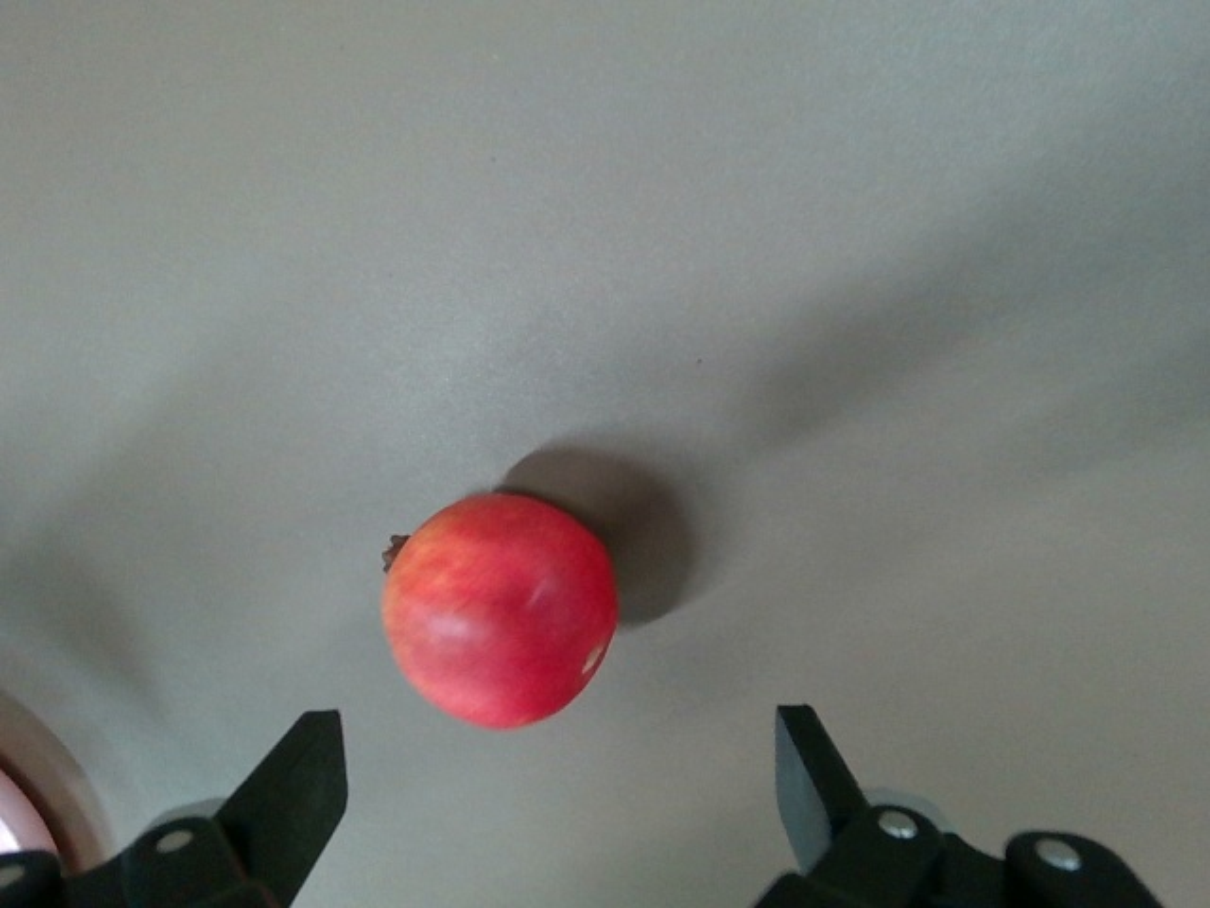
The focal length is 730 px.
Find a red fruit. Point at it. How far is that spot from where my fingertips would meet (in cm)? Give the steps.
Where the fingertips would meet: pixel (561, 723), depth ≈ 16.4 cm
Red fruit: pixel (498, 596), depth ≈ 21.8 cm
Forward = object depth - fingertip depth = 21.8 - 16.4 = 5.4 cm
Right of the fingertips ≈ -2.2 cm
Down from the fingertips ≈ -1.8 cm
Total distance = sqrt(forward^2 + right^2 + down^2) = sqrt(5.4^2 + (-2.2)^2 + (-1.8)^2) = 6.1 cm
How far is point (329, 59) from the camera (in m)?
0.240
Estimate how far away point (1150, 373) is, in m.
0.203
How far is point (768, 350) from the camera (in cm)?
23.2
